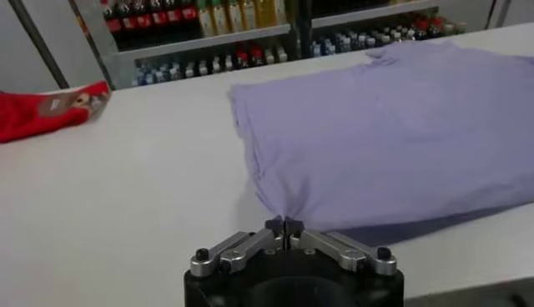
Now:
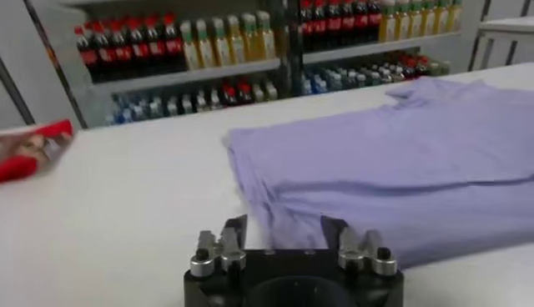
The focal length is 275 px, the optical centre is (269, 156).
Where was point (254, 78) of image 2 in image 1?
[266, 43]
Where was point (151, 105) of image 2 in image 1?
[171, 70]
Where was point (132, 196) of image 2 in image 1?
[157, 135]
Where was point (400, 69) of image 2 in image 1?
[411, 32]
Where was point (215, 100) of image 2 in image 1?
[229, 65]
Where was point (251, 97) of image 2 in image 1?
[262, 61]
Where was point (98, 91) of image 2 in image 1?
[123, 57]
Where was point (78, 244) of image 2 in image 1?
[123, 163]
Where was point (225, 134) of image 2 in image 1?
[229, 90]
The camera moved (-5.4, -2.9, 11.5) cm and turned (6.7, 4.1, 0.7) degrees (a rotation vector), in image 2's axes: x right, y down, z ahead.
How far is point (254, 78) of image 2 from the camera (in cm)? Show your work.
In image 1: (266, 43)
Lens distortion: small
Corrected for the turn = (266, 43) rotated by (-6.7, -4.1, -0.7) degrees = (246, 79)
Shift in x = 246 - 254 = -8 px, too small to triangulate
Depth ≈ 151.0 cm
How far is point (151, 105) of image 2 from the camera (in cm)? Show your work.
In image 1: (171, 70)
Lens distortion: small
Corrected for the turn = (171, 70) rotated by (-6.7, -4.1, -0.7) degrees = (151, 104)
Shift in y = 104 - 105 = -1 px, too small to triangulate
Depth ≈ 129.2 cm
